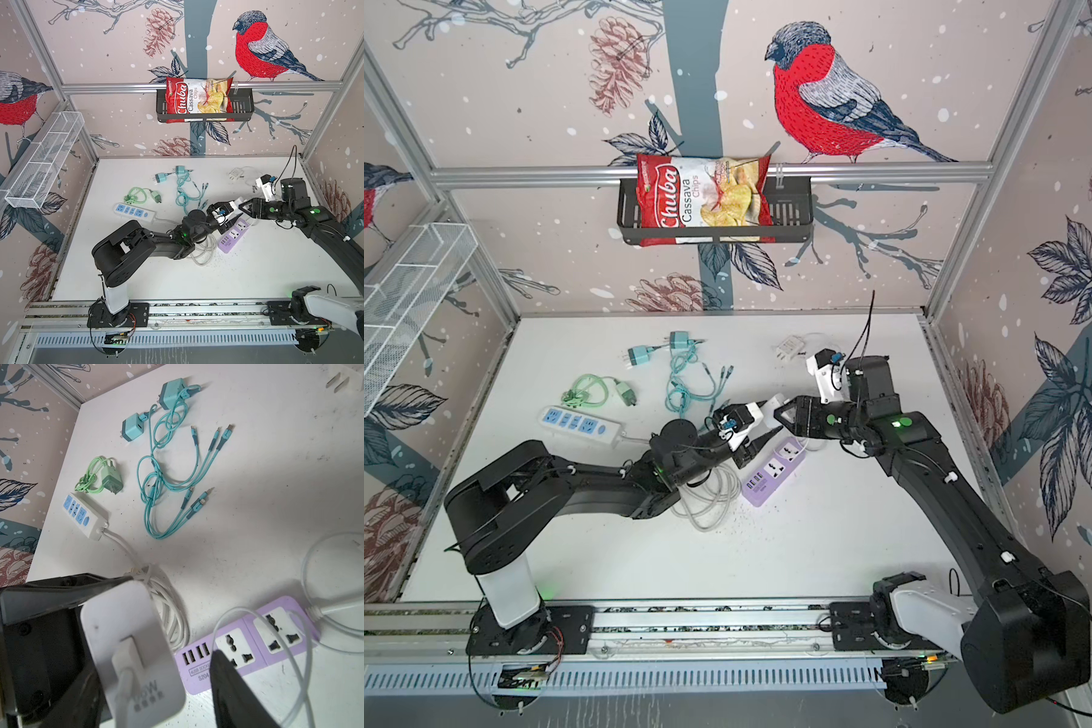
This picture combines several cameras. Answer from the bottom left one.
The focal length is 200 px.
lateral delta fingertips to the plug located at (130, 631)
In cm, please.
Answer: 1.0 cm to the left
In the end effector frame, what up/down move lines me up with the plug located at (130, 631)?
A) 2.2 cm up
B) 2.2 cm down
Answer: A
